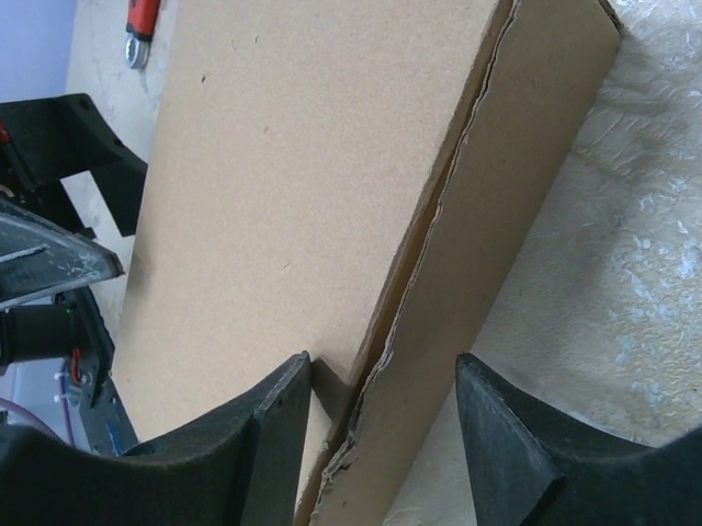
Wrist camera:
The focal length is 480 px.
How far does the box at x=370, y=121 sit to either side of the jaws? About 3 mm left.
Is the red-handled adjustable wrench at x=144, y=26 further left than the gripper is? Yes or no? Yes.
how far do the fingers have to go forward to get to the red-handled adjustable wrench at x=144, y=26 It's 344 mm.
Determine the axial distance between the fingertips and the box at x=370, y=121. About 33 mm along the axis.
